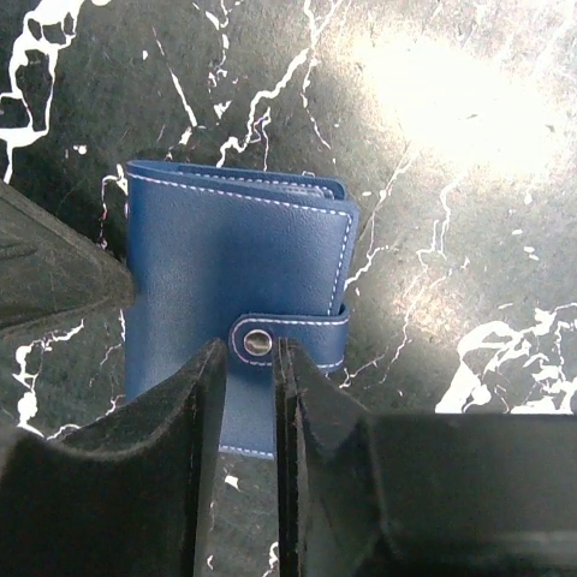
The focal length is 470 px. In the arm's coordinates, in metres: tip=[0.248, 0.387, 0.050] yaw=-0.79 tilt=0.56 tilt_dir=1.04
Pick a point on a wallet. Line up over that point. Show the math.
Wallet: pixel (239, 257)
Going straight down, the gripper lands at: (249, 342)
Offset right in the image ≈ -0.003 m
Offset up in the image ≈ 0.028 m
Image right, in the arm's axes = (cos(yaw), sin(yaw)) = (cos(-0.79), sin(-0.79)) = (0.704, -0.710)
Image up, in the arm's axes = (-sin(yaw), cos(yaw)) = (0.710, 0.704)
Move = offset right * image right + offset up * image up = -0.003 * (0.704, -0.710) + 0.028 * (0.710, 0.704) = (0.018, 0.022) m
New position = tip + move = (0.248, 0.387) + (0.018, 0.022) = (0.266, 0.409) m
Distance to move = sqrt(0.018^2 + 0.022^2) = 0.028 m
Lined up before the move (within 0.02 m)? 0.028 >= 0.02, so no
